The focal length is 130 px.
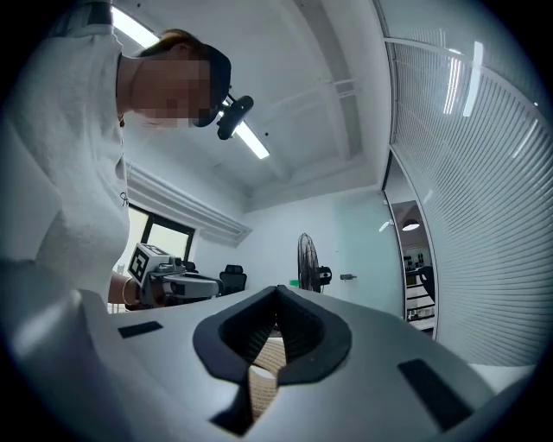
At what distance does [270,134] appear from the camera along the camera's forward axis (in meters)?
2.29

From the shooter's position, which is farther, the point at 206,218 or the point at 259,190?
the point at 259,190

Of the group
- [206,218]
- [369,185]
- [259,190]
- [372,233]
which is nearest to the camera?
[372,233]

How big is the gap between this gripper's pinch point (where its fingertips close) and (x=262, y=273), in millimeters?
2618

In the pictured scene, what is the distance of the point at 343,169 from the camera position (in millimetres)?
2476

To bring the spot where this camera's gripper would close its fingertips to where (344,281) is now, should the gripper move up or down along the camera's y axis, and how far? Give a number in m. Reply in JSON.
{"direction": "down", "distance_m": 0.849}

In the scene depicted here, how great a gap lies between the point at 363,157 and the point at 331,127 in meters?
0.94

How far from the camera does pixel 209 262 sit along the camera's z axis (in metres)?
2.52

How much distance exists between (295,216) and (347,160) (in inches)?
67.73

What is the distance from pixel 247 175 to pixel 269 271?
94.66 inches

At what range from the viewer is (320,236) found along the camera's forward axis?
2183 mm

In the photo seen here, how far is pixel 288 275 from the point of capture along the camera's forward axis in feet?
7.28

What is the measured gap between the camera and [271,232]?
276.8 centimetres

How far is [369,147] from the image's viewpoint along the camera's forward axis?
188.4cm

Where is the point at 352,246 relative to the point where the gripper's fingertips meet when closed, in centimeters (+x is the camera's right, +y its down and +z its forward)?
(118.4, 33.5, 174.8)

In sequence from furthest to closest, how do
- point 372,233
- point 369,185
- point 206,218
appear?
1. point 206,218
2. point 369,185
3. point 372,233

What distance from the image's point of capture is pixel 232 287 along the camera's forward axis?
2210mm

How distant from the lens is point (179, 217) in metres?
2.23

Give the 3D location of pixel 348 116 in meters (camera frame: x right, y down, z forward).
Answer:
(1.333, -1.955, 1.843)

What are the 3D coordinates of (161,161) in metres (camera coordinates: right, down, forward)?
(-2.099, -1.106, 1.790)

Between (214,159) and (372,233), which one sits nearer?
(372,233)

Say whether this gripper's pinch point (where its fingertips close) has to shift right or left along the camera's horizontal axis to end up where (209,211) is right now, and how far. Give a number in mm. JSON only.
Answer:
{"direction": "left", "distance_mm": 1251}

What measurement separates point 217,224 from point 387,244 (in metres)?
3.24

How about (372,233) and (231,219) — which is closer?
(372,233)

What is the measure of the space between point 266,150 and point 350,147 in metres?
1.91

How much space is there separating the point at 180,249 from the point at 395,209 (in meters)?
3.96

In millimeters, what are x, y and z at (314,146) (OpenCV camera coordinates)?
(826, -1622, 2524)
